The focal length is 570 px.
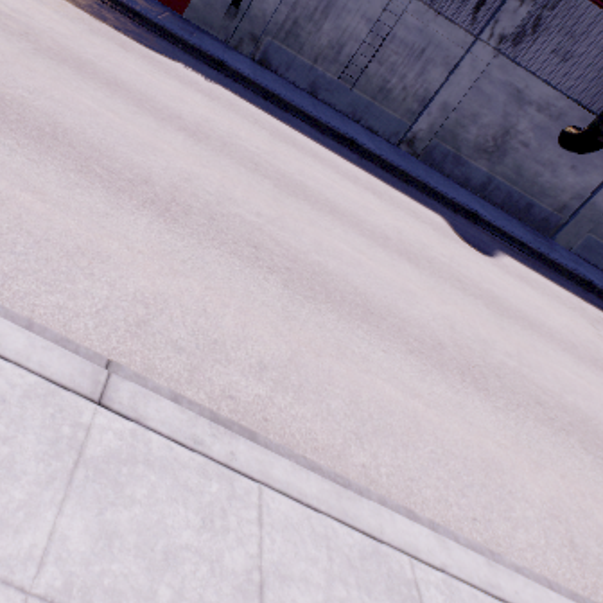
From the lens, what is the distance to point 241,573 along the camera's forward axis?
3.54 metres

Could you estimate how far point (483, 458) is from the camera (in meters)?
7.15

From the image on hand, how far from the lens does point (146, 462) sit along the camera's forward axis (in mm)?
3672

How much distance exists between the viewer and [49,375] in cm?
363

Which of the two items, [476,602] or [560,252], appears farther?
[560,252]

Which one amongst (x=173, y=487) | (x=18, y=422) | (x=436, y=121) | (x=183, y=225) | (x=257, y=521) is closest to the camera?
(x=18, y=422)

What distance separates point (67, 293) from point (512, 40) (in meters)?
22.1

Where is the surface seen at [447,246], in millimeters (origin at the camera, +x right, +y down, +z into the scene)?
(3526, -1455, 14980)

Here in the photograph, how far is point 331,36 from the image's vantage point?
21237mm

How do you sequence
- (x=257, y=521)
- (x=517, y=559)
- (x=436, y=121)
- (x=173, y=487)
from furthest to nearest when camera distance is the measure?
(x=436, y=121), (x=517, y=559), (x=257, y=521), (x=173, y=487)

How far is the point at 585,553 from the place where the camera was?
6.87m

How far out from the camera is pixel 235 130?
1239 centimetres

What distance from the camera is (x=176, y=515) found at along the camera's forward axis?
139 inches

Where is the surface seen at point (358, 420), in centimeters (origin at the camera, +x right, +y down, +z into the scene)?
(51, 114, 613)

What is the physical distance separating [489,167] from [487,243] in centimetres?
741

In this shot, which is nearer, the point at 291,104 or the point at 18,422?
the point at 18,422

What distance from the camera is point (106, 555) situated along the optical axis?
3.07m

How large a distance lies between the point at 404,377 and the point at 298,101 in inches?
545

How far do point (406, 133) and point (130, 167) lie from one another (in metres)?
17.8

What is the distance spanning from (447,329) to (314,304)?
10.4ft

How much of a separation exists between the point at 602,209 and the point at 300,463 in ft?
81.0

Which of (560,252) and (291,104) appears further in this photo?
(560,252)

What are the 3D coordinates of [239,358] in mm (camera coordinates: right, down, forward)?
(-628, 522, 5672)
